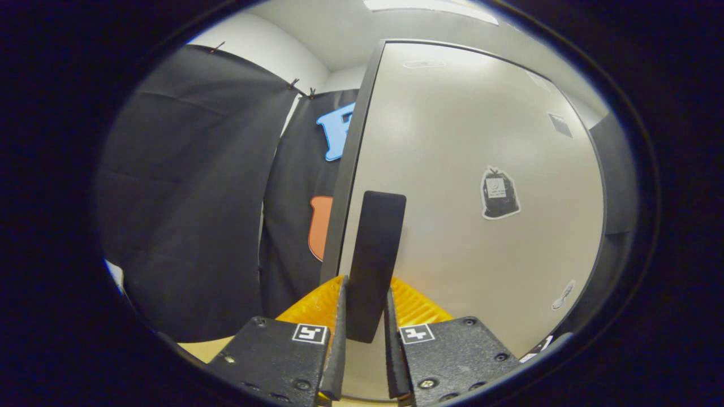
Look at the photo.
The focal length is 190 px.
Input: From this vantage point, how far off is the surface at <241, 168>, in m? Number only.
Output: 0.518
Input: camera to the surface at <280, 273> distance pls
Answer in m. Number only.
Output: 0.544
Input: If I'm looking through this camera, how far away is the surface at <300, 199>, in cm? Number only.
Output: 60.0
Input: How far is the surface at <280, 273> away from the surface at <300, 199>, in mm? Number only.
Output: 303
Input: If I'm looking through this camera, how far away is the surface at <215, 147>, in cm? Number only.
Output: 44.1
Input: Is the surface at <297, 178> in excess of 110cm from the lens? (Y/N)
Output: N
